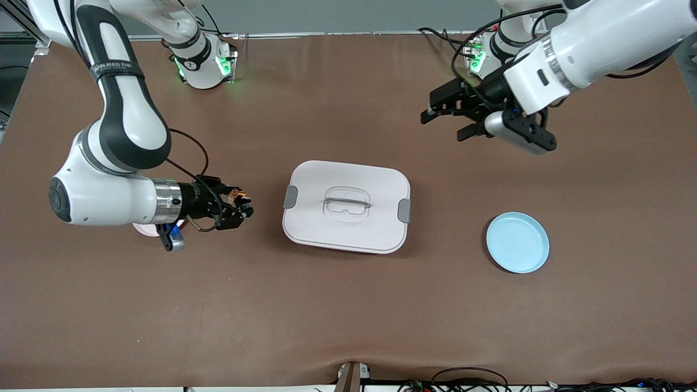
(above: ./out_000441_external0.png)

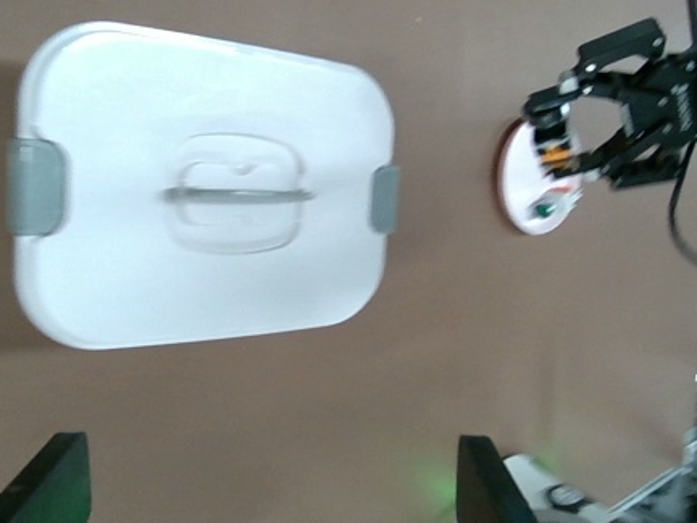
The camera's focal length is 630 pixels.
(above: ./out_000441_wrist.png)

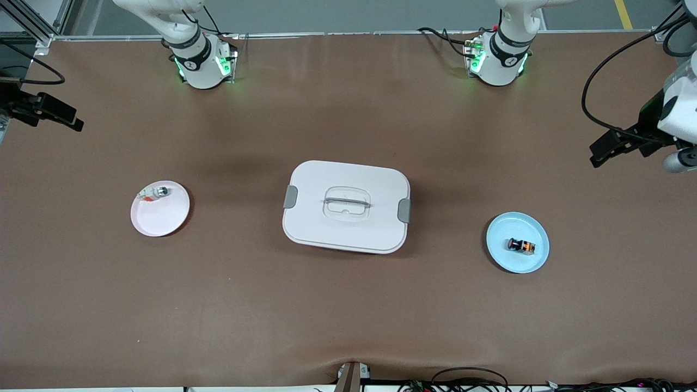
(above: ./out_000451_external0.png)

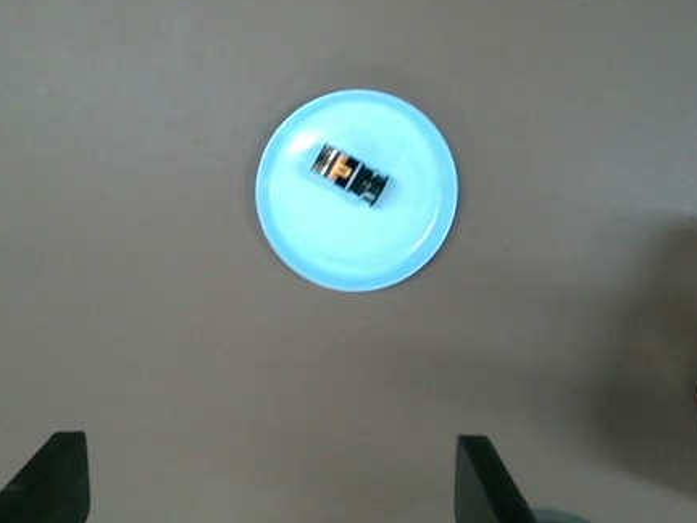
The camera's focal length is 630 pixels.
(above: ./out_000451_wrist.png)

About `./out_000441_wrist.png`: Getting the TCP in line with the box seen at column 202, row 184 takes 7.6 centimeters to the left and 7.1 centimeters up.
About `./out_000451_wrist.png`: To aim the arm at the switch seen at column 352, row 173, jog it 4.6 centimeters to the right and 8.0 centimeters up.
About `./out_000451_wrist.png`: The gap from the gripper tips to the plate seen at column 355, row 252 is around 43.5 centimeters.
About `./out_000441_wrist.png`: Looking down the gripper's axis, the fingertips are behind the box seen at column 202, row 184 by 33.4 centimeters.
